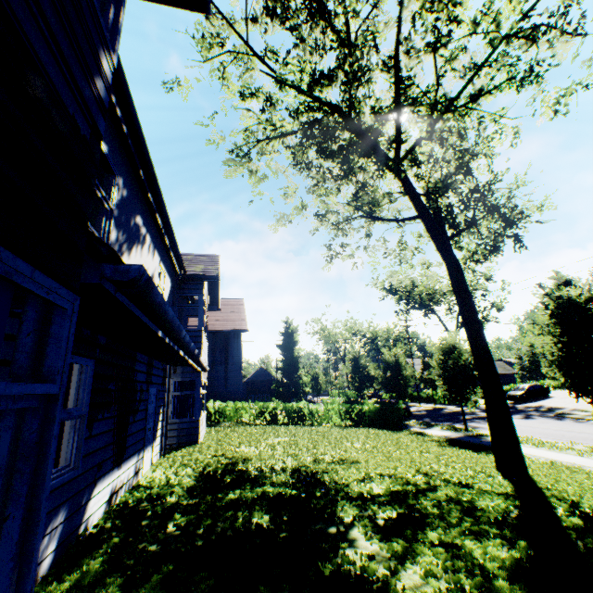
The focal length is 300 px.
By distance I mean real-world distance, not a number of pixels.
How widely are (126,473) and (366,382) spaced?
28855 millimetres

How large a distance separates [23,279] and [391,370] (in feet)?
88.9

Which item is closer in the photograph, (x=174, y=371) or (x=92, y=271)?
(x=92, y=271)

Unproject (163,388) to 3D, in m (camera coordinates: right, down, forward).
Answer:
(-4.58, 3.17, 10.21)

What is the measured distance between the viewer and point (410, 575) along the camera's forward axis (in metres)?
3.45

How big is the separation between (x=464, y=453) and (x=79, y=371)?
13.7 m

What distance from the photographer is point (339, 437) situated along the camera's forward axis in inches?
595

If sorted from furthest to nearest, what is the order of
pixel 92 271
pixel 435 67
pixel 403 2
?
pixel 435 67, pixel 403 2, pixel 92 271

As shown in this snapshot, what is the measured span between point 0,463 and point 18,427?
158 millimetres

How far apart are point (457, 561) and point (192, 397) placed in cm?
1036

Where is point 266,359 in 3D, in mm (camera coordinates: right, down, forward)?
(-8055, 16978, 79312)

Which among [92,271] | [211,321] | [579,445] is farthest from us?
[211,321]

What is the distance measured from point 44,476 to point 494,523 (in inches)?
246

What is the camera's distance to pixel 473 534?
4.47 metres

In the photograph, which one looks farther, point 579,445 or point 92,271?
point 579,445

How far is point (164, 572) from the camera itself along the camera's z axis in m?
3.40

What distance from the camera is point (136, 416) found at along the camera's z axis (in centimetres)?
708

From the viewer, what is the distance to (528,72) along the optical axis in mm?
9539

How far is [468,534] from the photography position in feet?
14.3

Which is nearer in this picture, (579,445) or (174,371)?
(174,371)

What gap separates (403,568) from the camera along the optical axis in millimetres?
3562

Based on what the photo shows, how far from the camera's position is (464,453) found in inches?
476

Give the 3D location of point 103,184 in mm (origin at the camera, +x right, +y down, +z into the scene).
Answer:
(-6113, -3533, 9383)
